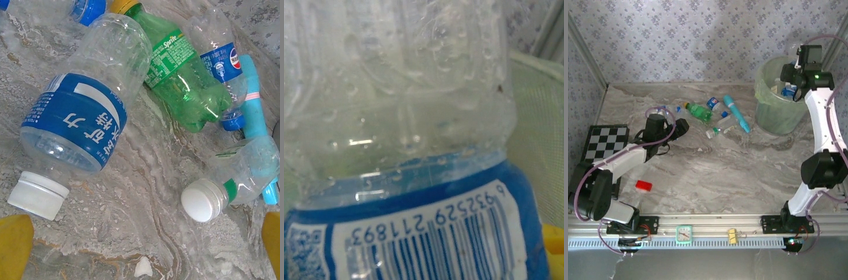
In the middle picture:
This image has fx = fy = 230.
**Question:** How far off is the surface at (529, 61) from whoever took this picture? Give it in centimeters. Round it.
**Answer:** 18 cm from the camera.

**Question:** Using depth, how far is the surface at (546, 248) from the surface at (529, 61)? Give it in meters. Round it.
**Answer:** About 0.15 m, straight-line.

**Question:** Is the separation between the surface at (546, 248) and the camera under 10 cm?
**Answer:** yep

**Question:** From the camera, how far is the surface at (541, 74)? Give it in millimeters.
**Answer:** 177 mm or so.

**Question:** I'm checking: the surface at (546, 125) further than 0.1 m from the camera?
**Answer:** yep

